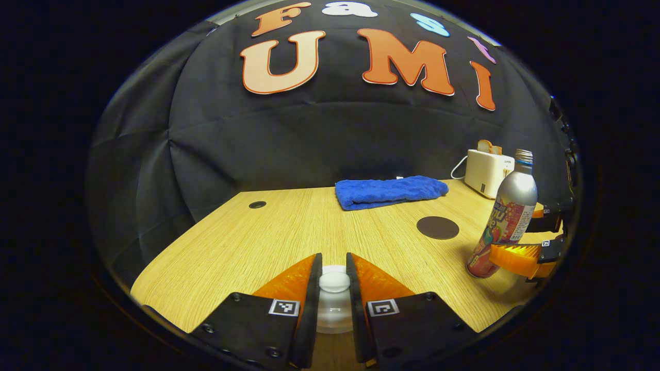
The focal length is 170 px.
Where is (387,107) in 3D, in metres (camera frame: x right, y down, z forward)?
(0.189, -0.307, 0.459)

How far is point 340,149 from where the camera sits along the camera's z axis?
0.55 meters

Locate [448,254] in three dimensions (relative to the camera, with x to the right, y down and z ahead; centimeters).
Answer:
(19.5, 12.1, 19.9)

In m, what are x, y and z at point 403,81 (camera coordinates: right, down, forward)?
(0.245, -0.410, 0.397)

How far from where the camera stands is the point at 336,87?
17.21 inches

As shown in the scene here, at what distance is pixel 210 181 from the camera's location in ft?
1.79

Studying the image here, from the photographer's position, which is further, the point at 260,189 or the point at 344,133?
the point at 260,189

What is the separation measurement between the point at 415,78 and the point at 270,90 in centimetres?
49.7

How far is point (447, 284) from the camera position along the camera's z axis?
141 millimetres

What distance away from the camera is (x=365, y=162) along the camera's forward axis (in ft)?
1.85

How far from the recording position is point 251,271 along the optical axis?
0.21 m

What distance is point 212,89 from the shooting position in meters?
0.39

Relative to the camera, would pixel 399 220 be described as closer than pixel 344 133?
Yes

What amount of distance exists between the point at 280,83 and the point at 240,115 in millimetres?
192

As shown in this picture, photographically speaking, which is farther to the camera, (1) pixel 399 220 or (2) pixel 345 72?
(2) pixel 345 72

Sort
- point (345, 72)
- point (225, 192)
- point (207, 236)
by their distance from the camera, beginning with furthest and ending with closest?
1. point (225, 192)
2. point (345, 72)
3. point (207, 236)

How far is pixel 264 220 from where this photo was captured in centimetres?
39.1

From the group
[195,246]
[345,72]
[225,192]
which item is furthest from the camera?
[225,192]

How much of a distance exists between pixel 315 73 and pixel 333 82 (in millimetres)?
71

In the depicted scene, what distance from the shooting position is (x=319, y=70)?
407 millimetres

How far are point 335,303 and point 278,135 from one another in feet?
1.84

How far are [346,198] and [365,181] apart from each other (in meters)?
0.16

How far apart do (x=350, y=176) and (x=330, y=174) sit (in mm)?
74
